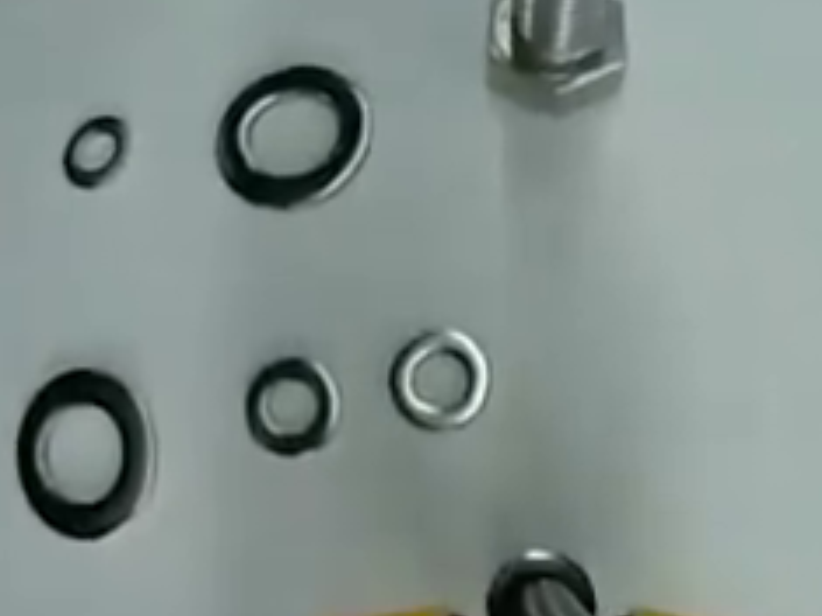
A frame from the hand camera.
Query: What's the grasp width for the small washer at (438, 344)?
Result: 19 mm.
Query: Say the depth of the small washer at (438, 344).
Result: 143 mm.
